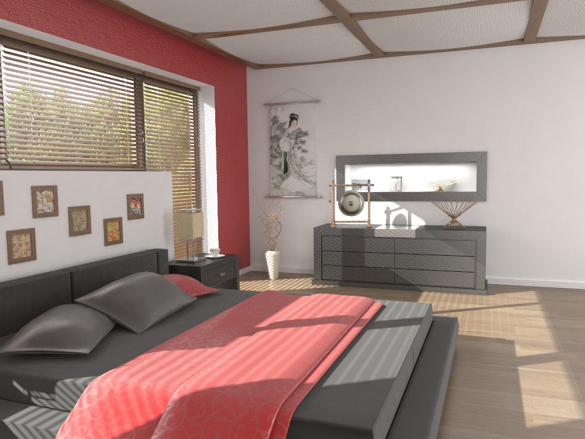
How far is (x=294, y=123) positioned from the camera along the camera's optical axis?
20.0ft

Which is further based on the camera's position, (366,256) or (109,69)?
(366,256)

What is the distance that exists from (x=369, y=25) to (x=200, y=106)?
82.5 inches

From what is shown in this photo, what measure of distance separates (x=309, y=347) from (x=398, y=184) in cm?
378

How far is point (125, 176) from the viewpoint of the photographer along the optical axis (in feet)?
13.3

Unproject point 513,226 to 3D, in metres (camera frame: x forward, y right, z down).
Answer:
(5.38, 2.25, 0.07)

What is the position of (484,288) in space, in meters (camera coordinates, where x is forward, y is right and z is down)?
(5.00, 1.81, 0.65)

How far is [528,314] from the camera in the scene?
430cm

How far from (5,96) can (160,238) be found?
1.63m

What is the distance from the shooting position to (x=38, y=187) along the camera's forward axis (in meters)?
3.28

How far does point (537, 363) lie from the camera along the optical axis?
319cm

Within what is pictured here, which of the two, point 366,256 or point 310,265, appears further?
point 310,265

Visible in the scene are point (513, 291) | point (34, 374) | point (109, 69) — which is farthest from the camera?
point (513, 291)

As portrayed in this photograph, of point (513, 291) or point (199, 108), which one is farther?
point (199, 108)

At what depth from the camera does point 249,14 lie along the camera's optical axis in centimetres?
385

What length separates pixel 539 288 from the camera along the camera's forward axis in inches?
207

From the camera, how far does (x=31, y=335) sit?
2.46 meters

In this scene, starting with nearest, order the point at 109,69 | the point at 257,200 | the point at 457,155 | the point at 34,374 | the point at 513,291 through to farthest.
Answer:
the point at 34,374, the point at 109,69, the point at 513,291, the point at 457,155, the point at 257,200

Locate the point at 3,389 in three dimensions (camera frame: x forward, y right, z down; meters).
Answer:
(2.30, -1.26, 0.75)

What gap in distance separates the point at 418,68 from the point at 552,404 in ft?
12.8

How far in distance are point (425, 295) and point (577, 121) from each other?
224 cm

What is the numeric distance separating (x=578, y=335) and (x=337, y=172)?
3.02m

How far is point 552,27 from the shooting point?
14.6 feet
